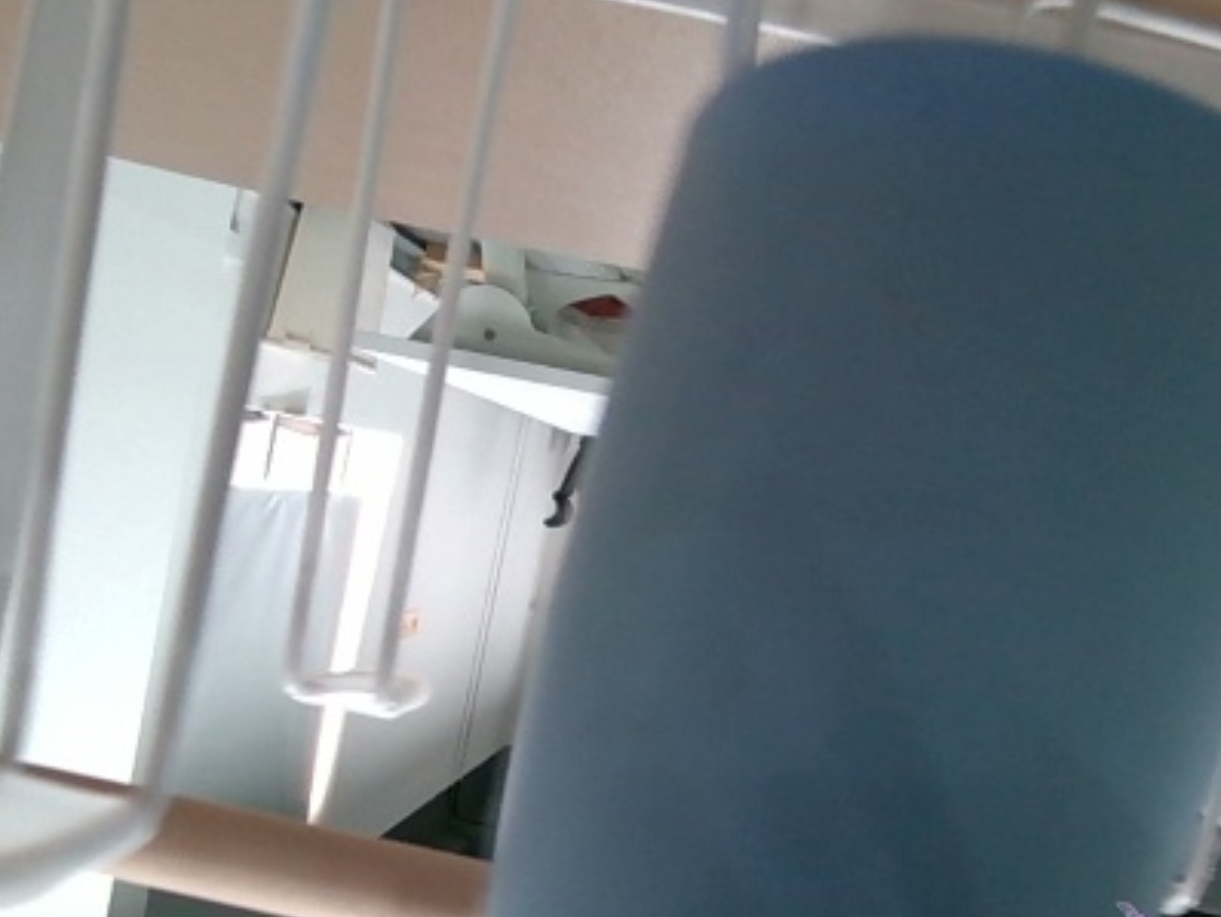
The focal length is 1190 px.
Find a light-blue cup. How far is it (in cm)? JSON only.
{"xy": [992, 338], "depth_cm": 9.5}
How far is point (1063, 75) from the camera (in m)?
0.093
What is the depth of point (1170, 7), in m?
0.208
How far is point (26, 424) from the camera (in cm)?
16.3
